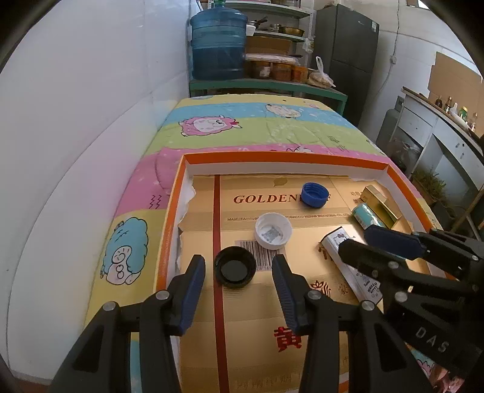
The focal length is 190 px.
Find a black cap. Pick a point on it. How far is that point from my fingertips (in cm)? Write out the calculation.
Where the fingertips would meet: pixel (239, 259), depth ≈ 13.1 cm
Black cap: pixel (234, 265), depth ≈ 13.3 cm
Ahead = object depth - fingertip depth = 13.3 - 13.1 = 0.2 cm
Right of the fingertips ≈ -0.4 cm
Down from the fingertips ≈ 0.5 cm
Total distance = √(ahead² + right² + down²) = √(0.2² + (-0.4)² + 0.5²) = 0.7 cm
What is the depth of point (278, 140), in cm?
29.2
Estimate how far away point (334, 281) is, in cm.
13.2
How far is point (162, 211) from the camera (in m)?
0.181
